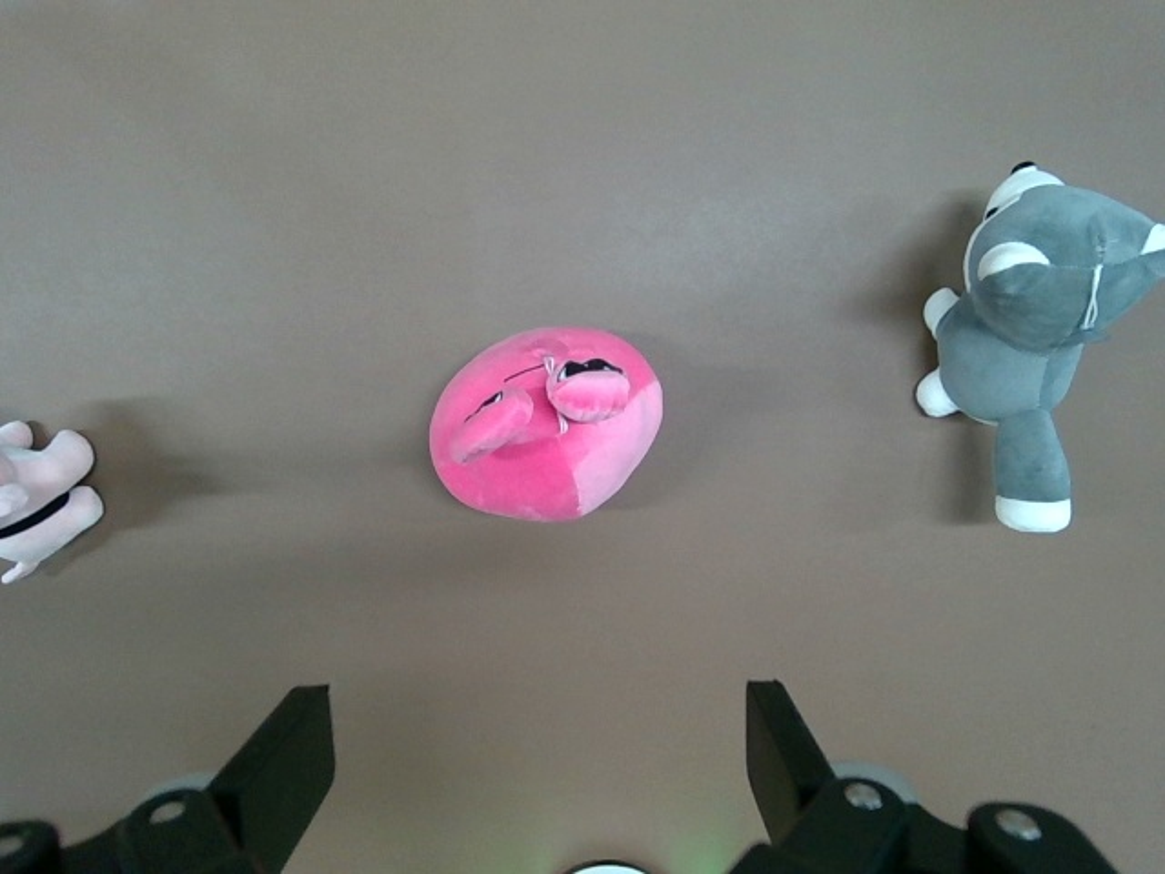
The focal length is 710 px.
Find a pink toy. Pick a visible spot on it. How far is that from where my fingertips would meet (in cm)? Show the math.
Where the fingertips would meet: pixel (540, 696), depth ≈ 16.4 cm
Pink toy: pixel (543, 426), depth ≈ 48.3 cm
Ahead = object depth - fingertip depth = 48.3 - 16.4 = 31.9 cm
Right of the fingertips ≈ -1.9 cm
Down from the fingertips ≈ -6.9 cm
Straight-line distance = √(ahead² + right² + down²) = √(31.9² + (-1.9)² + (-6.9)²) = 32.7 cm
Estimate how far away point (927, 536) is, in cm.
65.1
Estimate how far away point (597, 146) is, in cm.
60.4
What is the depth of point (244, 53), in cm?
59.7
